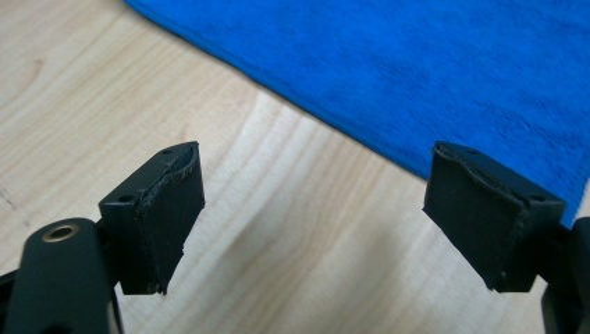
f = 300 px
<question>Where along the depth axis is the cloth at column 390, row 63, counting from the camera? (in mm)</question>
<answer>approx. 153 mm</answer>
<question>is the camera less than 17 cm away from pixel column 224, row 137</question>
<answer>yes</answer>
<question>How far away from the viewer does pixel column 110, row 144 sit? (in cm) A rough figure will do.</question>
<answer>approx. 14 cm</answer>
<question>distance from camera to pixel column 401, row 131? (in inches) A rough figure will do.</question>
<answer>approx. 5 in</answer>
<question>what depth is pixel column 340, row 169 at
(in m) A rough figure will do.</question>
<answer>approx. 0.13 m</answer>
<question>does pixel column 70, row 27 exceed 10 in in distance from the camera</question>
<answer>no</answer>
